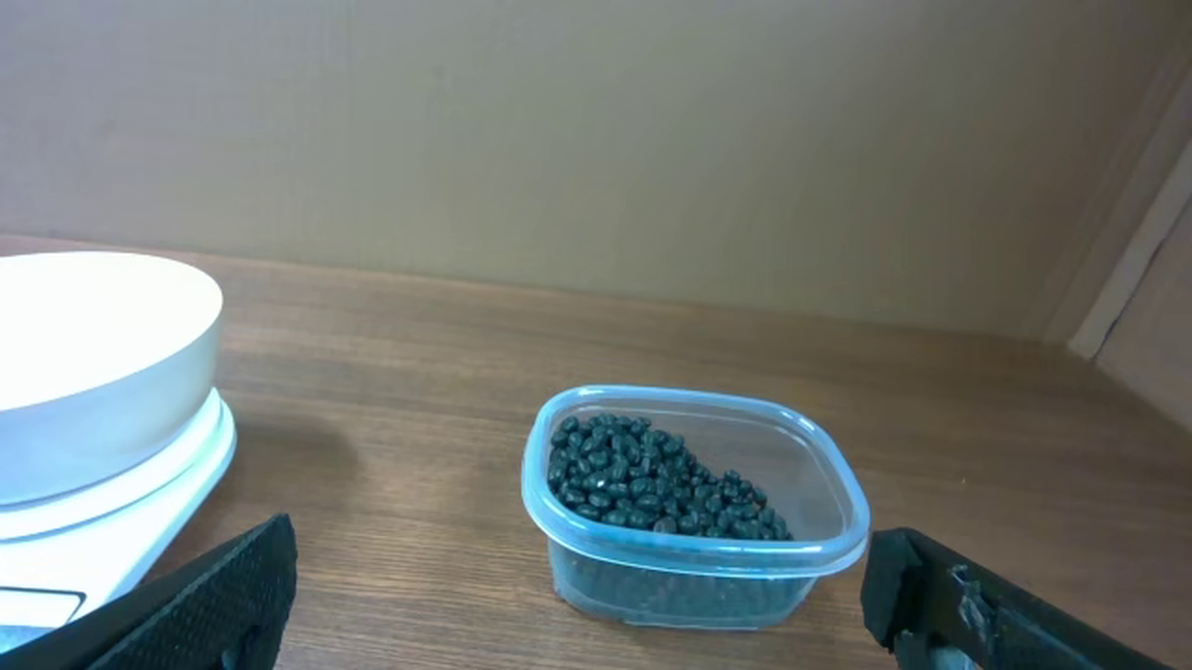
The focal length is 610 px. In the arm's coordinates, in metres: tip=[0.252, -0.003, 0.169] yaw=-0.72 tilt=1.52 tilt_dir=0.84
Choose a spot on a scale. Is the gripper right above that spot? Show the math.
Scale: pixel (84, 538)
Spot straight below the gripper: below the image
Offset right in the image ≈ -0.214 m
Offset up in the image ≈ 0.127 m
Image right, in the arm's axes = (cos(yaw), sin(yaw)) = (cos(-0.72), sin(-0.72)) = (0.752, -0.659)
Image up, in the arm's axes = (-sin(yaw), cos(yaw)) = (0.659, 0.752)
Move = offset right · image right + offset up · image up = -0.214 · (0.752, -0.659) + 0.127 · (0.659, 0.752) = (-0.077, 0.237) m
Target = tip + move = (0.252, -0.003) + (-0.077, 0.237) = (0.175, 0.234) m
Distance to move = √((-0.077)² + 0.237²) = 0.249 m
Lined up (within 0.02 m)? 0.249 ≥ 0.02, so no
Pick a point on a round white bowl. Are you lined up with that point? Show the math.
Round white bowl: pixel (108, 315)
Spot straight below the gripper: below the image
Offset right in the image ≈ -0.278 m
Offset up in the image ≈ 0.251 m
Image right, in the arm's axes = (cos(yaw), sin(yaw)) = (cos(-0.72), sin(-0.72)) = (0.752, -0.659)
Image up, in the arm's axes = (-sin(yaw), cos(yaw)) = (0.659, 0.752)
Move = offset right · image right + offset up · image up = -0.278 · (0.752, -0.659) + 0.251 · (0.659, 0.752) = (-0.044, 0.372) m
Target = tip + move = (0.252, -0.003) + (-0.044, 0.372) = (0.208, 0.369) m
Distance to move = √((-0.044)² + 0.372²) = 0.375 m
Lined up (within 0.02 m)? 0.375 ≥ 0.02, so no
